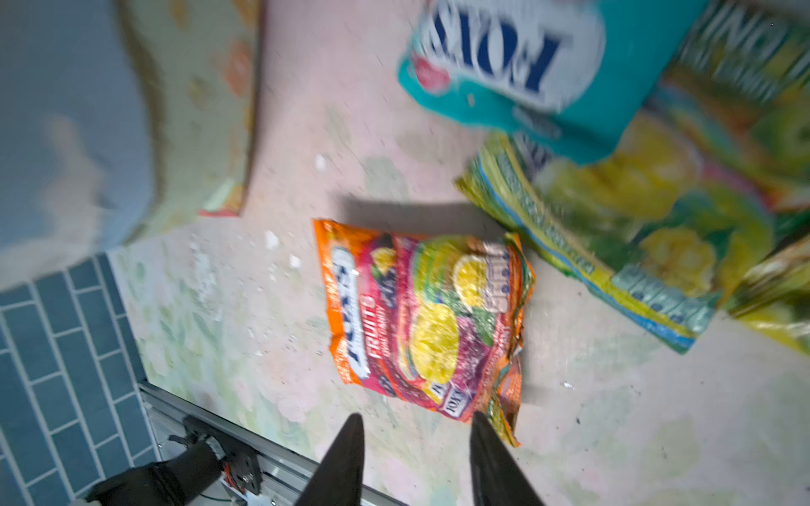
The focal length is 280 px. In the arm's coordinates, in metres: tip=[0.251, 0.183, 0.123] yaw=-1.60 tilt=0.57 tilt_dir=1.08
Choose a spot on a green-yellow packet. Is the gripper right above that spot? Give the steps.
Green-yellow packet: pixel (613, 227)
Where the gripper would land: (477, 331)
Error right in the picture ≈ 0.054 m
Error up in the picture ≈ 0.058 m
Picture right, in the arm's axes = (cos(yaw), sin(yaw)) = (cos(-1.60), sin(-1.60)) = (-0.029, -1.000)
Picture up, in the arm's axes = (-sin(yaw), cos(yaw)) = (1.000, -0.029)
Move = error right · picture right + error up · picture up = 0.054 · (-0.029, -1.000) + 0.058 · (1.000, -0.029) = (0.056, -0.056) m
Target = tip + move = (0.251, 0.183) + (0.056, -0.056) = (0.307, 0.127) m
Length of the move = √(0.056² + (-0.056)²) = 0.079 m
Lined up (within 0.02 m)? 0.079 ≥ 0.02, so no
